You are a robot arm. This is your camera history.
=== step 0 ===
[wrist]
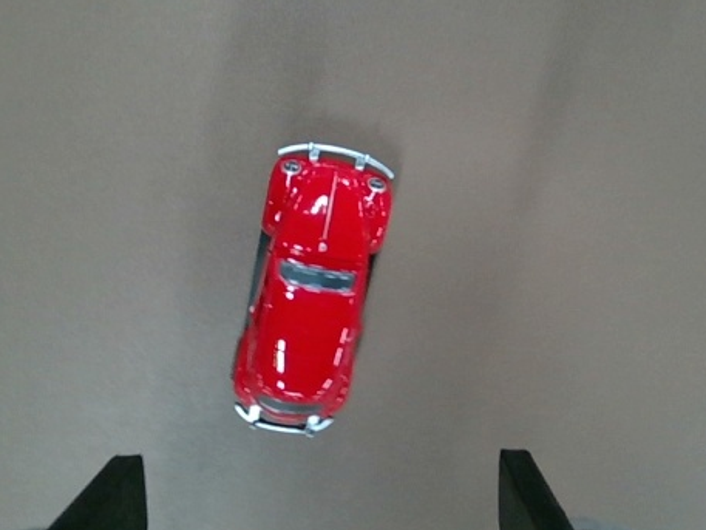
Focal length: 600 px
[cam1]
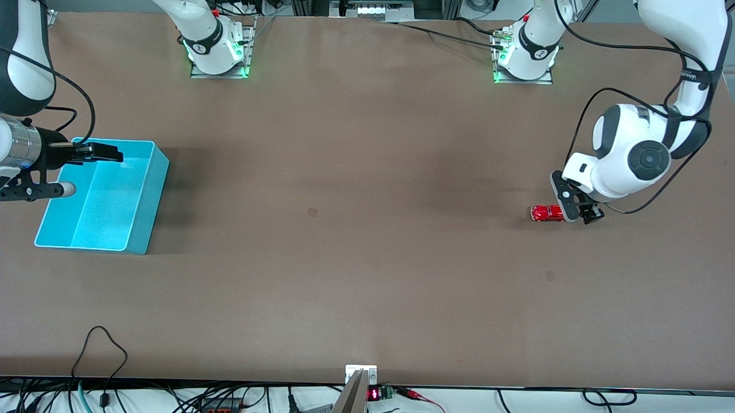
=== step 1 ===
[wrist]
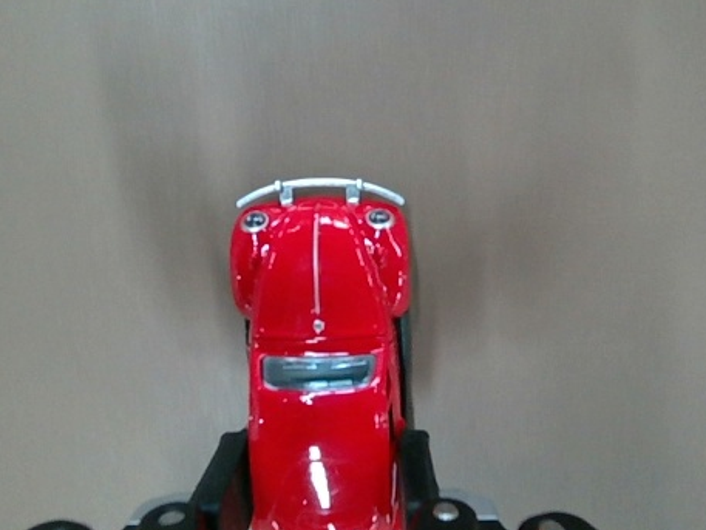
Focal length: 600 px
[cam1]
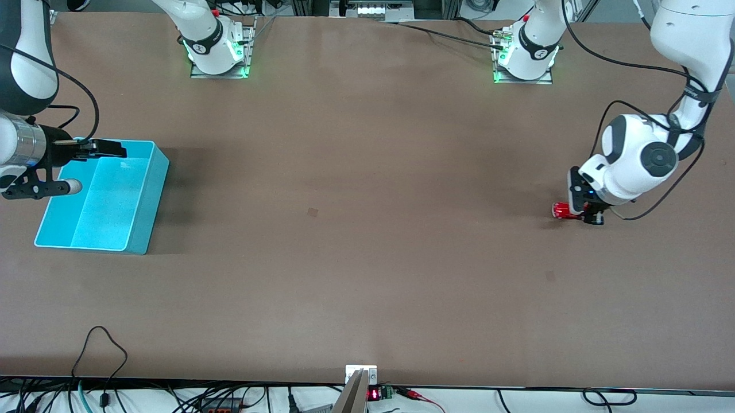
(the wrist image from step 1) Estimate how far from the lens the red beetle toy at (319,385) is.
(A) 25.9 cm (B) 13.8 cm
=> B
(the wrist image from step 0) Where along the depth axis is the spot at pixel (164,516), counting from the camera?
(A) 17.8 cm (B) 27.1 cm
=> B
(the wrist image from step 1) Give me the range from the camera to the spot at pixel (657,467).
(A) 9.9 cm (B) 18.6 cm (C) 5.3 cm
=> B
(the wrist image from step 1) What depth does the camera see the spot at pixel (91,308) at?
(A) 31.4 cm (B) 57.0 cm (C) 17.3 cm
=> C
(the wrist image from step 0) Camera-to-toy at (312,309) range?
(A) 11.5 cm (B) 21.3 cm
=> B
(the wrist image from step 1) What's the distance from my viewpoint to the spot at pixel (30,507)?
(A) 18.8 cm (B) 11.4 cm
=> A
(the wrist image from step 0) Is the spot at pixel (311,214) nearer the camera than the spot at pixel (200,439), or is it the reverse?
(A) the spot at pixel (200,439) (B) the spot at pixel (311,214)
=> B
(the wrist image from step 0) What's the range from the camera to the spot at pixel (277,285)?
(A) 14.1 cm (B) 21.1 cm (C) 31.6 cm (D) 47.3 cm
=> B
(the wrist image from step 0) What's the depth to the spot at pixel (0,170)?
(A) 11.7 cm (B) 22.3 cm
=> B
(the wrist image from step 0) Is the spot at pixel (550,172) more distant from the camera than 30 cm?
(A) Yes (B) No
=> B
